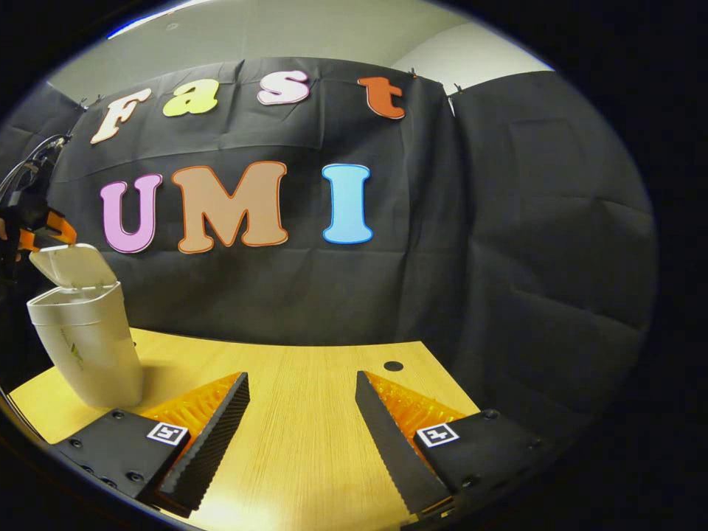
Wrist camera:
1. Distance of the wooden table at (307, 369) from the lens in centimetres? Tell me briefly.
56.1 centimeters from the camera.
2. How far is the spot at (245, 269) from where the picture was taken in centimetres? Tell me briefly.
68.9 centimeters from the camera.
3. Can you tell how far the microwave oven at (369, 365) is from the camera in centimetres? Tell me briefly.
I don't see any microwave oven in this image.
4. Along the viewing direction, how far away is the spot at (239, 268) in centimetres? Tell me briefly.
68.4 centimeters or so.
